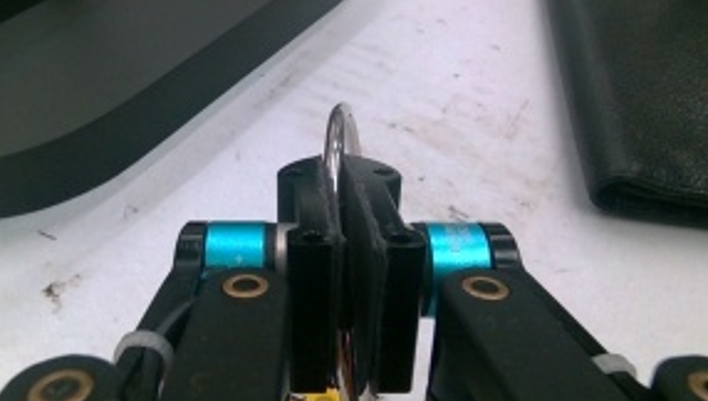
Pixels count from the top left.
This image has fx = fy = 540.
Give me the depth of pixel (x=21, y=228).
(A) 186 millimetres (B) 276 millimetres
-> A
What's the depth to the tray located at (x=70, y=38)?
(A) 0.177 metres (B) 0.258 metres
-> B
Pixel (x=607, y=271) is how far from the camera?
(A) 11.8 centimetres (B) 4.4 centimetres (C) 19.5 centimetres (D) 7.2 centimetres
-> C
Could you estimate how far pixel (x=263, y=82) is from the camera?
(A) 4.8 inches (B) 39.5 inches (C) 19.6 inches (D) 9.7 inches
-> D
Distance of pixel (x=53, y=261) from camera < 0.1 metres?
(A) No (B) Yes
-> A
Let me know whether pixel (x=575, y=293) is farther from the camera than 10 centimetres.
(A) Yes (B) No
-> A
